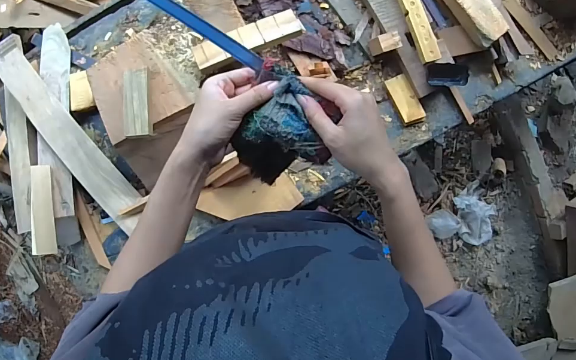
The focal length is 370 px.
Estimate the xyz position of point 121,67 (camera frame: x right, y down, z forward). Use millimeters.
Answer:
(-309, -210, 614)

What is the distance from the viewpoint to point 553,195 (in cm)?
148.4

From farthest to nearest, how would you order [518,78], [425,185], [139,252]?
[425,185]
[518,78]
[139,252]

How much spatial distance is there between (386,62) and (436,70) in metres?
0.123

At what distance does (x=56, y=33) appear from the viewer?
0.732 metres

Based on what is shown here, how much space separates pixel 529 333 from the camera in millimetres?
1590

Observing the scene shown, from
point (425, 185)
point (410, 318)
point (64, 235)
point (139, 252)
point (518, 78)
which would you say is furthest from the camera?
point (425, 185)

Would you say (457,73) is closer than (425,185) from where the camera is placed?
Yes

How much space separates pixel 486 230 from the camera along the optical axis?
1.454 m

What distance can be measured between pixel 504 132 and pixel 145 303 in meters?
1.684

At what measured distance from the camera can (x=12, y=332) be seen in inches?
49.86

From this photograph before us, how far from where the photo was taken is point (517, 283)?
5.055 ft

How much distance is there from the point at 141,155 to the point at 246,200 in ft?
0.777

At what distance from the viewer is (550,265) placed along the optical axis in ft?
4.996

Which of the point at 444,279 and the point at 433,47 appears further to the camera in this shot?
the point at 433,47

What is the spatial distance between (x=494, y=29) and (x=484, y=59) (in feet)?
0.364

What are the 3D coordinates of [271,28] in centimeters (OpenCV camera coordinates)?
(-2.6, -26.7, 61.1)

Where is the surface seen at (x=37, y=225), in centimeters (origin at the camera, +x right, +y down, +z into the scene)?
(-52.4, 10.0, 63.9)

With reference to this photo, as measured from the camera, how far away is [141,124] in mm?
590

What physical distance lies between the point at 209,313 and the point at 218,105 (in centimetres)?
20.4

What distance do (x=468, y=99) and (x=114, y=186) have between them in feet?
2.880

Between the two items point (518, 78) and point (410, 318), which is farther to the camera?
point (518, 78)

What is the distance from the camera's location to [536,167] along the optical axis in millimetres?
1420
